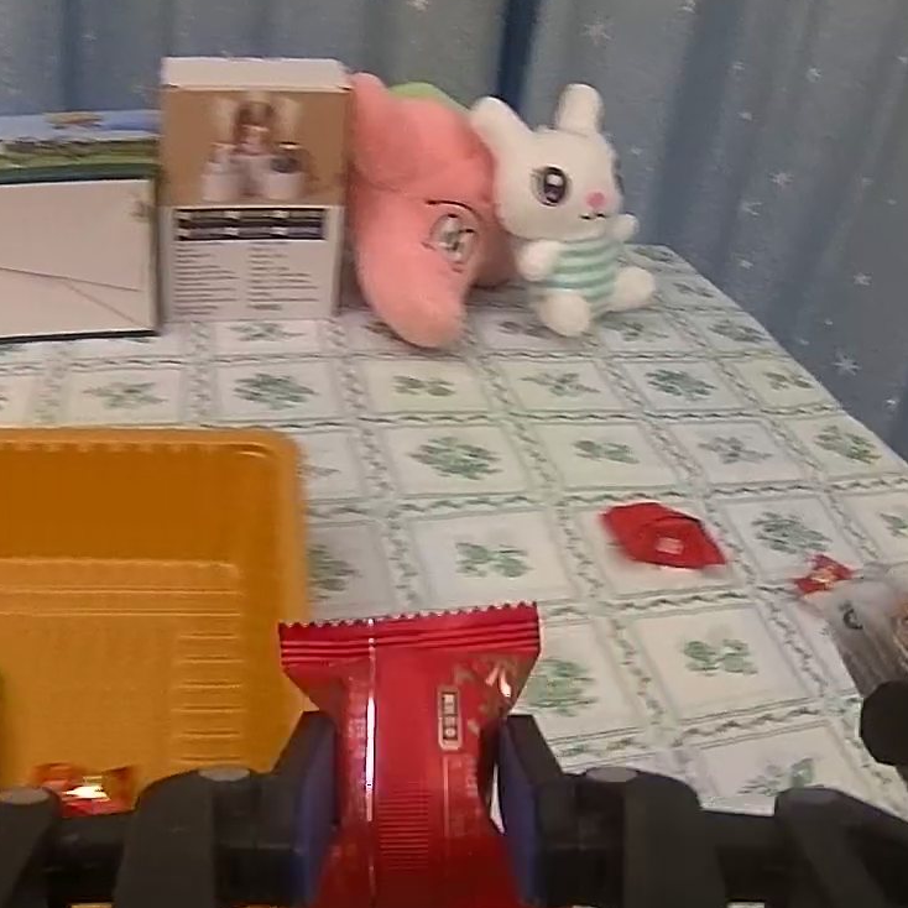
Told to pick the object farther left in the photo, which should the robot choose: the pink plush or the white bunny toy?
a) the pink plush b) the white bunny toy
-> a
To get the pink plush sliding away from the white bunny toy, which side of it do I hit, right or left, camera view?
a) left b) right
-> b
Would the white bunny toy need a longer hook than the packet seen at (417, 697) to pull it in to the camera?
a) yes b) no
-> a
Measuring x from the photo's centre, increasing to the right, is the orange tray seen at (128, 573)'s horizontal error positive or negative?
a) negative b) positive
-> a
